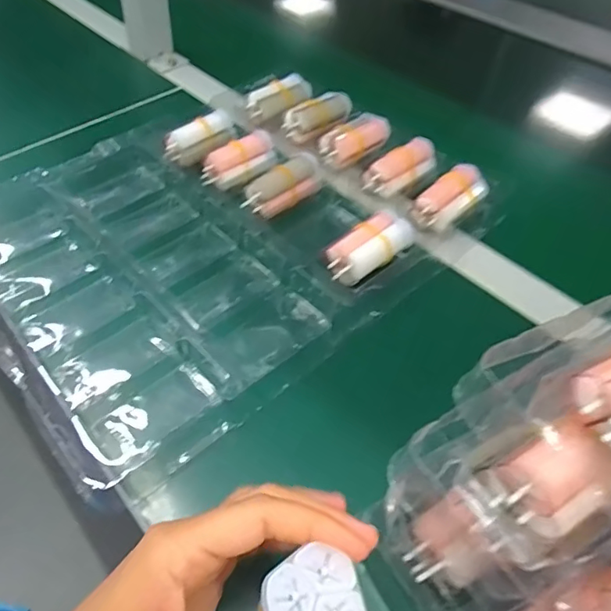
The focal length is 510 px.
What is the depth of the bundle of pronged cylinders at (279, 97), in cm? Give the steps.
Endpoints: (248, 112), (308, 82)
Physical size ~ 6.8 cm
Size in the image = sqrt((308 - 248)**2 + (112 - 82)**2) = 67 px
Distance = focal length * physical size / size in the image = 510 * 6.8 / 67 = 51.8 cm
